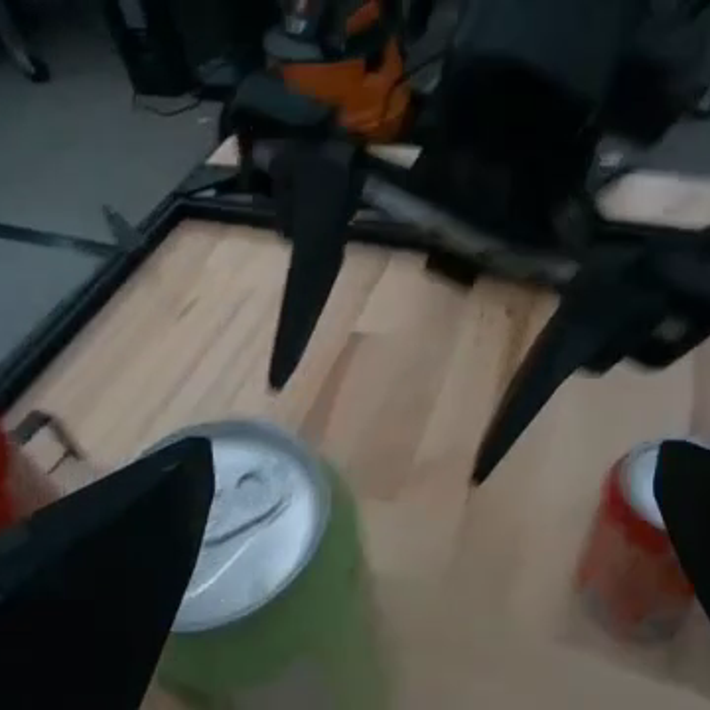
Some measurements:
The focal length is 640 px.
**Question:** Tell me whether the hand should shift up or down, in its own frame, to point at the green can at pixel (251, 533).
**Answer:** down

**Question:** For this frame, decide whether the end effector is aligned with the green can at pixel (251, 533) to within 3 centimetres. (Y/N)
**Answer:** N

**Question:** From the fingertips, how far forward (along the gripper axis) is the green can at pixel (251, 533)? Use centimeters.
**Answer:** 2.1 centimetres

